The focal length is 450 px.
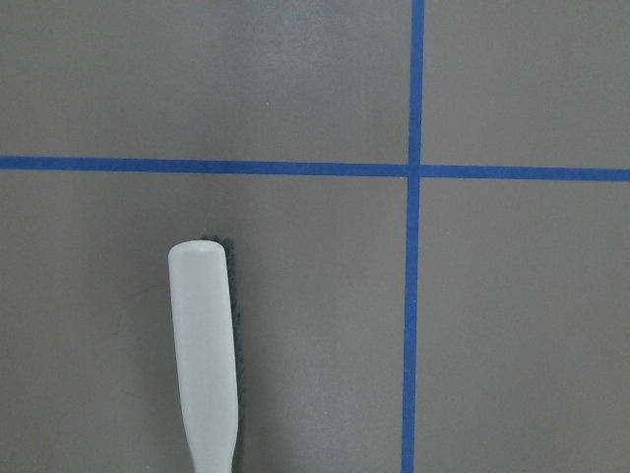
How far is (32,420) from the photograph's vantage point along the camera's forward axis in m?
0.353

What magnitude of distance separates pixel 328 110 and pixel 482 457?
304 mm

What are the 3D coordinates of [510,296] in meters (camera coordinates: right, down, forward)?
(0.156, 0.049, 0.366)

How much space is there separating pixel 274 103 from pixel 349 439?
273 mm

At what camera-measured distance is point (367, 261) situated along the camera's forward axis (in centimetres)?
36.1

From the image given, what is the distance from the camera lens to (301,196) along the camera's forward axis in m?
0.358

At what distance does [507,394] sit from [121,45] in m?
0.410

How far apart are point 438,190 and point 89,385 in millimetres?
314

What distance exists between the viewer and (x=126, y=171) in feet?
1.156

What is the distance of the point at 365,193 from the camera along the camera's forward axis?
360 mm

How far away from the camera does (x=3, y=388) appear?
1.155 ft

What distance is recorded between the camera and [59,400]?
0.354m

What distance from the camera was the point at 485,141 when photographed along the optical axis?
0.362m

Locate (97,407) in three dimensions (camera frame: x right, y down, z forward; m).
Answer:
(-0.171, 0.135, 0.355)

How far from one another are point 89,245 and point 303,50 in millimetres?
225

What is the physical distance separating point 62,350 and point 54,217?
103 millimetres

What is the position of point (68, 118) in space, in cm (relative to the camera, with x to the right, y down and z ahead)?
(-19.1, -8.9, 34.9)

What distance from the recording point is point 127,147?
13.85 inches
